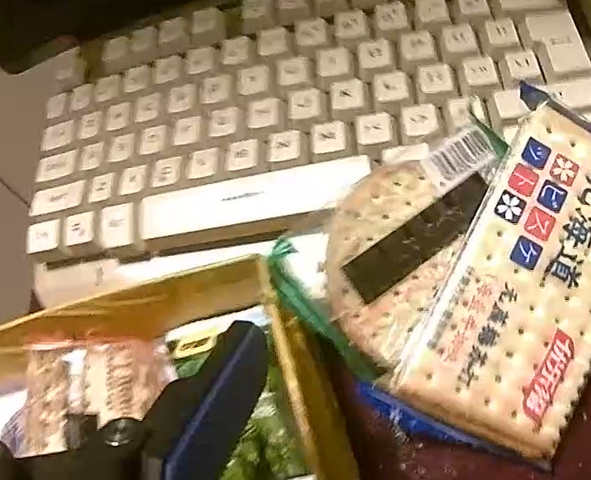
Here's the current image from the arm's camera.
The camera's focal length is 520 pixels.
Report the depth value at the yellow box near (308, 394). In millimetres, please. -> 150
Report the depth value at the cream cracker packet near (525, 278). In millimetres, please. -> 139
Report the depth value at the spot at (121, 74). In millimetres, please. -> 250
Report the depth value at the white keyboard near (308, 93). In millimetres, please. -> 211
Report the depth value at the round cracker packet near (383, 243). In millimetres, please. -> 161
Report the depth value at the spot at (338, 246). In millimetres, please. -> 162
